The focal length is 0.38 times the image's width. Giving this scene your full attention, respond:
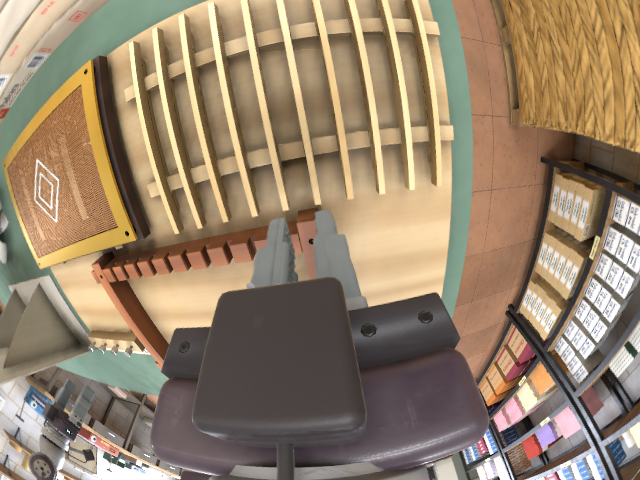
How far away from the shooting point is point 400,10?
136mm

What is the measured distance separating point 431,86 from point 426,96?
0.46 inches

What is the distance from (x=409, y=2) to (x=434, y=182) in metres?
0.165

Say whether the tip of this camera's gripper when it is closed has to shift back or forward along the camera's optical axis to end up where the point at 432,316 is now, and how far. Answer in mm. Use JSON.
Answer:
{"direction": "back", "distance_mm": 93}

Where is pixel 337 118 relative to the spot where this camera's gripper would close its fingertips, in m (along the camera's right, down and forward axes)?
(0.023, -0.086, 0.008)

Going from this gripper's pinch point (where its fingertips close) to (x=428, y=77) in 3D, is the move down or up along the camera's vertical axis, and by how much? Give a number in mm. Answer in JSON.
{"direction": "up", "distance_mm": 125}

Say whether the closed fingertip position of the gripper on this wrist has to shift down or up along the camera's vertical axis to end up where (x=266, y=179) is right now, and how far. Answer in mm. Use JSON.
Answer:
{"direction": "up", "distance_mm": 48}

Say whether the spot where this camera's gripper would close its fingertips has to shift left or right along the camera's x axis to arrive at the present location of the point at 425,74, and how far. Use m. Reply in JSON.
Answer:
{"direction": "right", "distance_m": 0.096}

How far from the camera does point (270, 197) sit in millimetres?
212

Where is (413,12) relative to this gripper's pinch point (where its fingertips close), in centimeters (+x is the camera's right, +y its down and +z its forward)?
(8.6, -18.0, -3.3)

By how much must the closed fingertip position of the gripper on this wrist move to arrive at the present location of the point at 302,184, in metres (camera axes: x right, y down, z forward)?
(-0.005, -0.044, 0.051)

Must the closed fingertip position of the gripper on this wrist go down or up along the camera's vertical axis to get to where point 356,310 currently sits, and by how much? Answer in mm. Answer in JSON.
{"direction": "down", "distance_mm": 27}

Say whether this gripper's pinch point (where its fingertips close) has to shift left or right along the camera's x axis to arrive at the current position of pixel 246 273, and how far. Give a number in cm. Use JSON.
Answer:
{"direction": "left", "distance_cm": 6.8}

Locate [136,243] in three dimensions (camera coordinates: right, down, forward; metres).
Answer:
(-0.212, 0.004, 0.225)

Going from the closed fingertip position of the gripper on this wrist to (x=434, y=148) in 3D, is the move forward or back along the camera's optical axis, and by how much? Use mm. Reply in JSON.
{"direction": "forward", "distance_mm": 22}

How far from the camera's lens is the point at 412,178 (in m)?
0.189

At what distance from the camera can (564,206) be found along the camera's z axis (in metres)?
0.878

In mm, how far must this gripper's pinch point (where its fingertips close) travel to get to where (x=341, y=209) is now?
73

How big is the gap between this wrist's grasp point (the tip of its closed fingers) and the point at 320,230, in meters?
0.029
